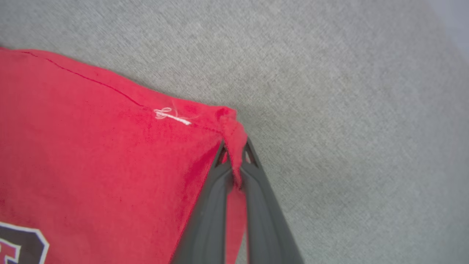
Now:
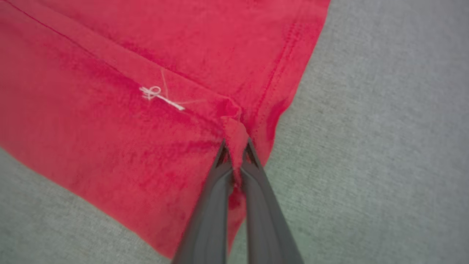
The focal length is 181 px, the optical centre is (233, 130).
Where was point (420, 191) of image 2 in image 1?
out of view
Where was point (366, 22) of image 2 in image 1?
[373, 204]
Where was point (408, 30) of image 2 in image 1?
[402, 215]
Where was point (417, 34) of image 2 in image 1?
[407, 219]
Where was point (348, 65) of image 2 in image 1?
[340, 233]
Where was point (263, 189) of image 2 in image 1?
on the gripper
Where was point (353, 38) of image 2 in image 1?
[356, 214]
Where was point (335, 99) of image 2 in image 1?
[318, 253]
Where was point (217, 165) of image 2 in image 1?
on the gripper
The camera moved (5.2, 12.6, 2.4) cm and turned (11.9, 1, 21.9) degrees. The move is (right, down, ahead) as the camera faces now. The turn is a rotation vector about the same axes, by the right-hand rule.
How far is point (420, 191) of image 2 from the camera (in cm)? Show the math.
Same point in image 1: out of view, so can't triangulate
Depth ≈ 11.3 cm
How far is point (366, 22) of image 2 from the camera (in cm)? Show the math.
Same point in image 1: (373, 204)
Lens distortion: too large to triangulate
Depth ≈ 12.8 cm
